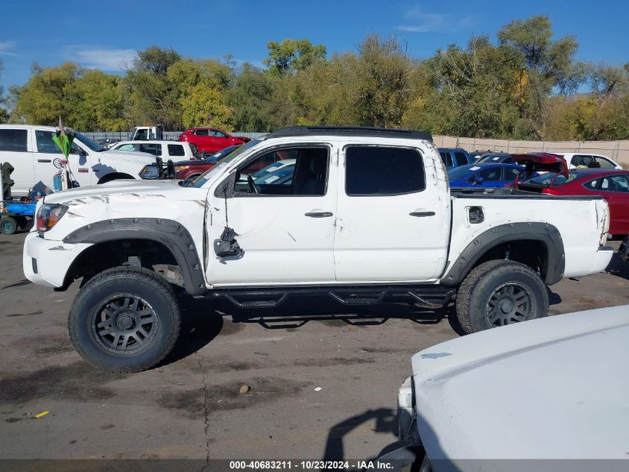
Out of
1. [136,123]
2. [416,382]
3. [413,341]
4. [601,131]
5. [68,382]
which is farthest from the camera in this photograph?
[136,123]

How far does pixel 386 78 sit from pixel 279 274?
2606 centimetres

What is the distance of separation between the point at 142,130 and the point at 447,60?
23229 mm

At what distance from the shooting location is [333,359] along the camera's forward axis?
16.8ft

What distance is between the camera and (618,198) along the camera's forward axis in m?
10.6

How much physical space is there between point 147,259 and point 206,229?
0.82 m

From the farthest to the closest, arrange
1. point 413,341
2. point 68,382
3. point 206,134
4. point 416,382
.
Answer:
point 206,134, point 413,341, point 68,382, point 416,382

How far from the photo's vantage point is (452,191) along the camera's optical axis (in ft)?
20.0

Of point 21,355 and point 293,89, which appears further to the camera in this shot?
point 293,89

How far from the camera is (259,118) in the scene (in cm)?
5219

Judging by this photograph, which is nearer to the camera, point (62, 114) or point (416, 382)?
point (416, 382)

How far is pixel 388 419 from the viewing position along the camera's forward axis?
4.04m

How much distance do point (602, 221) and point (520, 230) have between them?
38.9 inches

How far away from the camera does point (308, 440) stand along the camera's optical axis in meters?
3.74

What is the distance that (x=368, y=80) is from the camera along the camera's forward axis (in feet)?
94.9

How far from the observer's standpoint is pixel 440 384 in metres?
2.33

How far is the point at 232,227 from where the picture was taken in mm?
4708

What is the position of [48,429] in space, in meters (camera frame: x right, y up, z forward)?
(-1.90, -1.39, 3.82)

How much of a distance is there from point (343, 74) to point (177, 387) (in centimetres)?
3055

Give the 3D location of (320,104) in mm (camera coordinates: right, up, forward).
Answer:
(427, 8841, 35906)

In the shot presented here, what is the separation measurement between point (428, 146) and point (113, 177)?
965 centimetres

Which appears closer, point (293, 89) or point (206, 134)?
point (206, 134)

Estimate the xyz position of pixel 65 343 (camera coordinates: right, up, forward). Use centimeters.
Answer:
(-252, -108, 538)
